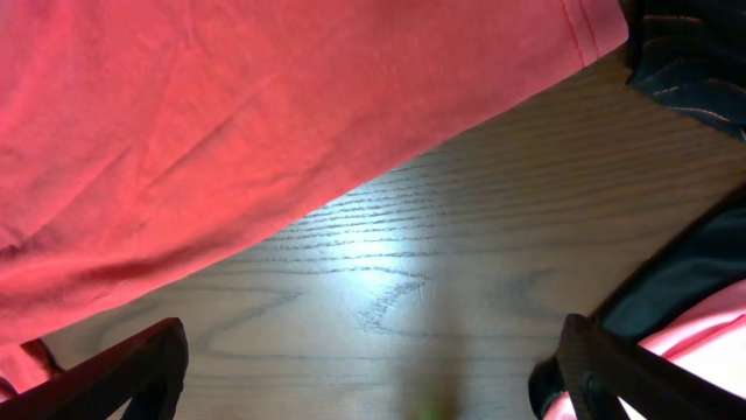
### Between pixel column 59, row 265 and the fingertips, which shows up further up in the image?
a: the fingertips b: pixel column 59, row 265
b

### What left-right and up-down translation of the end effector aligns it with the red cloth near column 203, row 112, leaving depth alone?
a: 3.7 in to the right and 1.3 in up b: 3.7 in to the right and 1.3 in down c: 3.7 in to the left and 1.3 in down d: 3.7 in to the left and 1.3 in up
d

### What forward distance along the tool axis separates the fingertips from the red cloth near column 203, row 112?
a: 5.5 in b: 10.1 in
a

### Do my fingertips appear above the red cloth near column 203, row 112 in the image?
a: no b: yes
a

